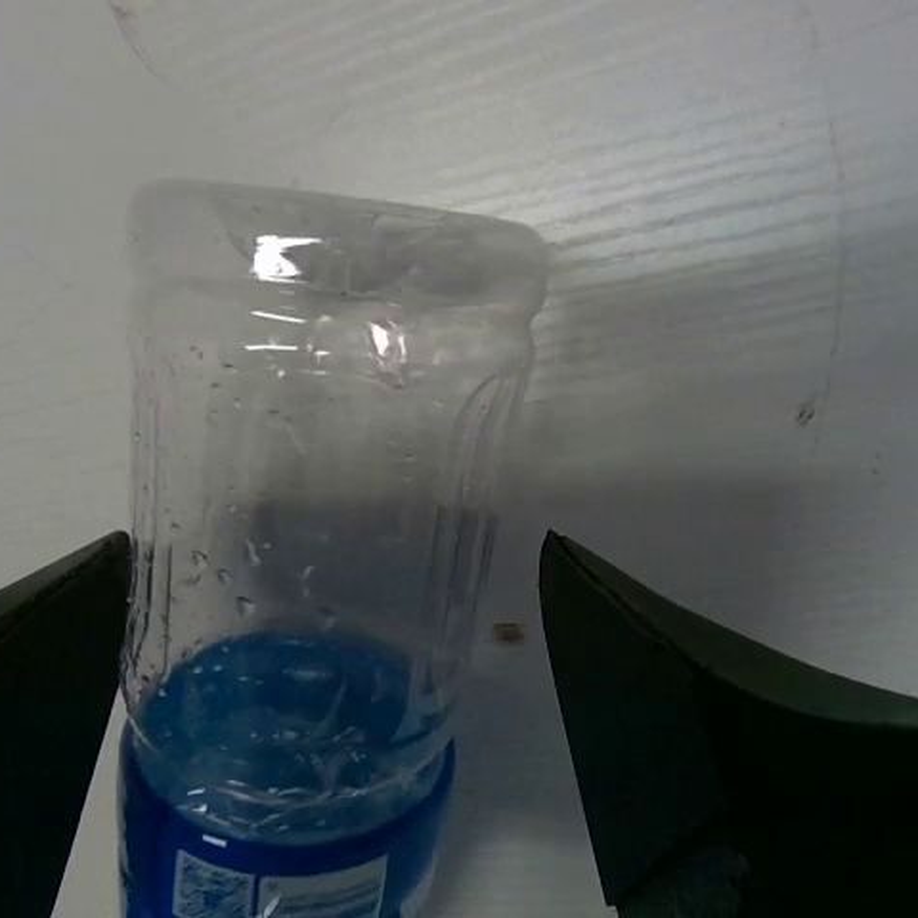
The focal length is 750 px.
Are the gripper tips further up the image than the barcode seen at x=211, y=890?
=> yes
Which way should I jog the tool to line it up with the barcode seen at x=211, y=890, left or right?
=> left
